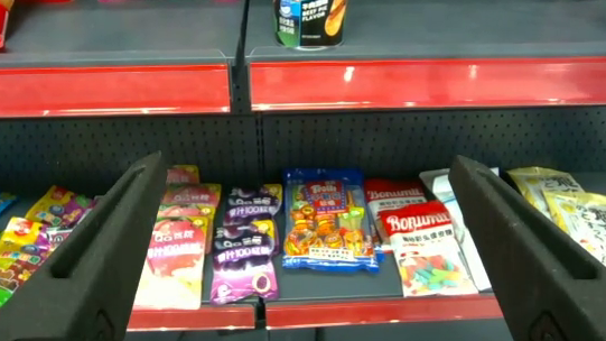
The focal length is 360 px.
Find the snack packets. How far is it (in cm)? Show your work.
Pixel: (324, 219)
Edges: (286, 219), (369, 220)
Size in pixels = sqrt((369 - 286)^2 + (220 - 219)^2) = 83 px
Real size: about 15.2 cm
Distance from the camera = focal length * real size / size in pixels = 360 * 15.2 / 83 = 65.9 cm
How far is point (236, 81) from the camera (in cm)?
31.2
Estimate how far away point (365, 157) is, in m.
0.764
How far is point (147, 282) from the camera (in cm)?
59.1
